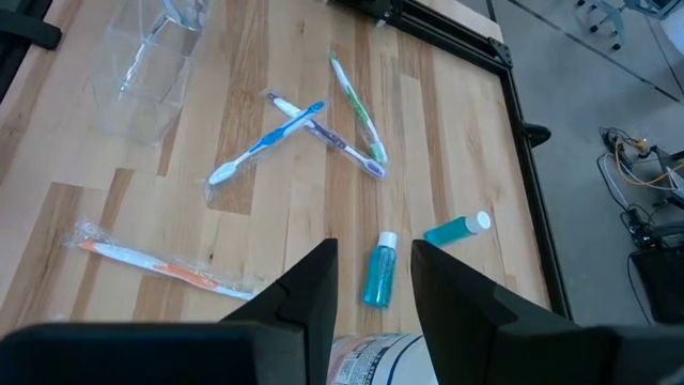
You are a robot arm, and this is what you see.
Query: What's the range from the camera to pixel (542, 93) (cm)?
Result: Pixel (542, 93) sits about 288 cm away.
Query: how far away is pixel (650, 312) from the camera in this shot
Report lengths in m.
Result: Close to 2.41 m.
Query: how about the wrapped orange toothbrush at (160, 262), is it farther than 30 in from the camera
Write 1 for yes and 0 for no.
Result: 0
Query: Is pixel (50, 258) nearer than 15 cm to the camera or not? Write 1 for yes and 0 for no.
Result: 0
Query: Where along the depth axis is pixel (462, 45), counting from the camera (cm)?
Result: Looks like 70 cm.
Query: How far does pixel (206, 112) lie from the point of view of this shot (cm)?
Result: 40 cm, roughly.
